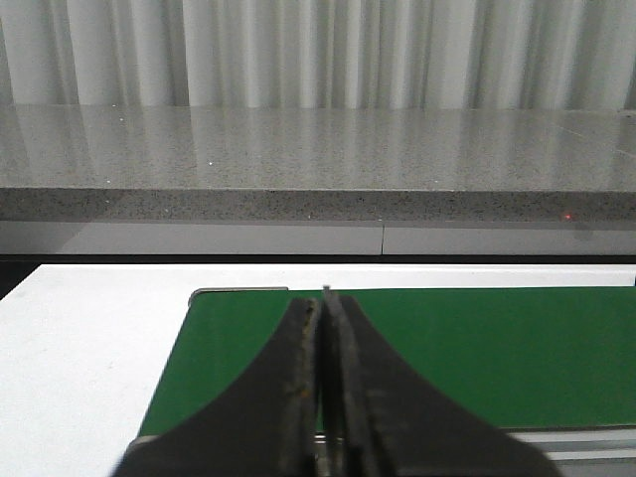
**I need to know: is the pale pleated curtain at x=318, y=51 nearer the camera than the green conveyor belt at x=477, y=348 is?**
No.

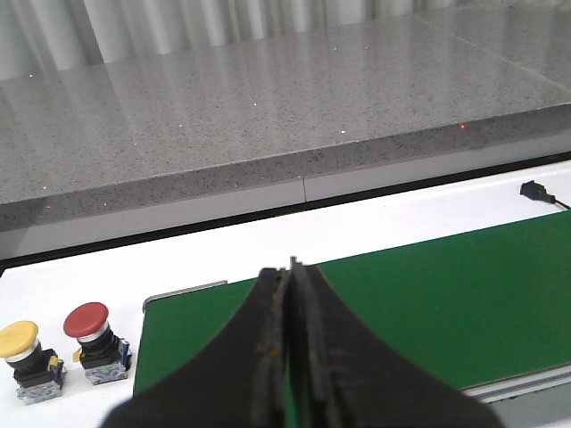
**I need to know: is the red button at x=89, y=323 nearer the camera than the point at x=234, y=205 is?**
Yes.

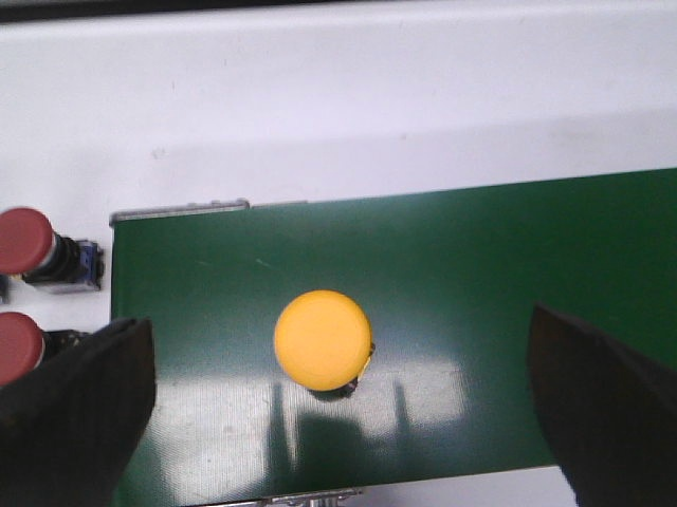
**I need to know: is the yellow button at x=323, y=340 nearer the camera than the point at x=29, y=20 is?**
Yes.

